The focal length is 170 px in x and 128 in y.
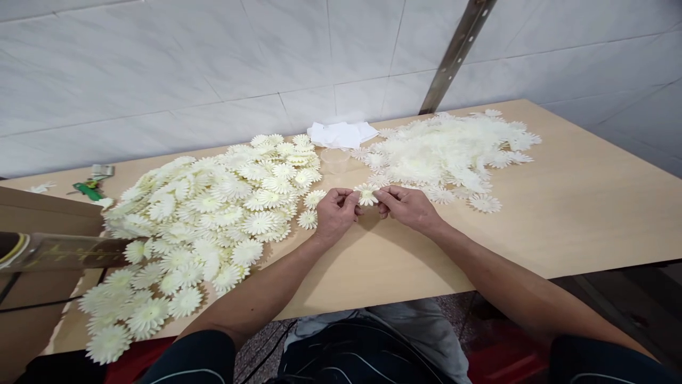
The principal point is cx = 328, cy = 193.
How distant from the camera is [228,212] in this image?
0.326 meters

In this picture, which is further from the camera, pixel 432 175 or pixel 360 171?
pixel 360 171

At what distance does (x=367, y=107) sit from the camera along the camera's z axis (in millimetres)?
520

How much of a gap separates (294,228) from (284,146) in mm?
319

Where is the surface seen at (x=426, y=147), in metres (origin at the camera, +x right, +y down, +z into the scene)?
(0.222, -0.139, 0.377)

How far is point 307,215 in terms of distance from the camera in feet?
1.228

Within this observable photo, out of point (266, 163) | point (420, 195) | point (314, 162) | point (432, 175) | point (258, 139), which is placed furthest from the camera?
point (258, 139)

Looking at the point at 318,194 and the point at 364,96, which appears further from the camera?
the point at 364,96

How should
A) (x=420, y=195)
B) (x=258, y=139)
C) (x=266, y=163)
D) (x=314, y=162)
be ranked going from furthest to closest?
(x=258, y=139) > (x=314, y=162) > (x=266, y=163) > (x=420, y=195)

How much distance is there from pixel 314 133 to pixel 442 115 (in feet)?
1.343

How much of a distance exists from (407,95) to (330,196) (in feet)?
1.611

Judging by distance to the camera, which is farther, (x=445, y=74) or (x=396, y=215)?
(x=445, y=74)

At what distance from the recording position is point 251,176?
362mm

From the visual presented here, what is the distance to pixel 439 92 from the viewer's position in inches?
19.45

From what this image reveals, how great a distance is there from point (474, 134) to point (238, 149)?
0.612m

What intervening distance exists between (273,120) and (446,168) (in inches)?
20.00

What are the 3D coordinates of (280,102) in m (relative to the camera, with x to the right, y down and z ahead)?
(-0.136, -0.336, 0.462)

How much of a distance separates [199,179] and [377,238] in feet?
1.248

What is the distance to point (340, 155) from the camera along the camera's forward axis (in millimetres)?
475

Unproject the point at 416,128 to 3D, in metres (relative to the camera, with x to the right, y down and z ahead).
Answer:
(0.244, -0.240, 0.466)

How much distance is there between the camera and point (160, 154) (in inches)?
22.35

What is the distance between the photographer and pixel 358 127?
1.747 ft

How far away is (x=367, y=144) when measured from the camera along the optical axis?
500 mm
